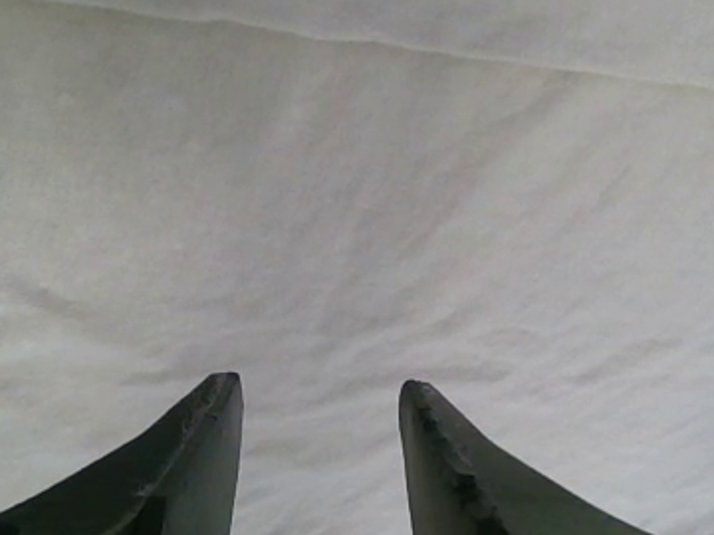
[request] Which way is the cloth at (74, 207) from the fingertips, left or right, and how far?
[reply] left by 0.061 metres
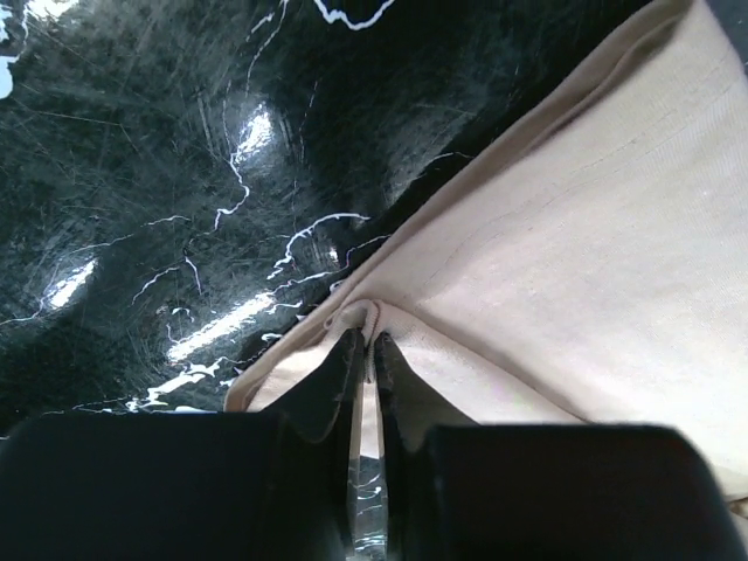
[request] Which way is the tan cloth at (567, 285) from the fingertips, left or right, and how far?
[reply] right by 0.065 metres
